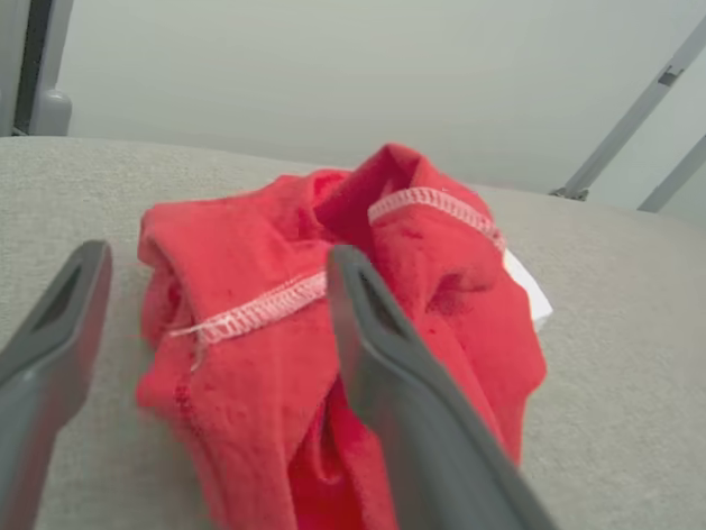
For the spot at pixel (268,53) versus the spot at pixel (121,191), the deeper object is the spot at pixel (268,53).
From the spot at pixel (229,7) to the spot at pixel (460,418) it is 64.9 centimetres.
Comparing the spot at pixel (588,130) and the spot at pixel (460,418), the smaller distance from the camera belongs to the spot at pixel (460,418).
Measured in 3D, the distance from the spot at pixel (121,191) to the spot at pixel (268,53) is 44.6 centimetres.
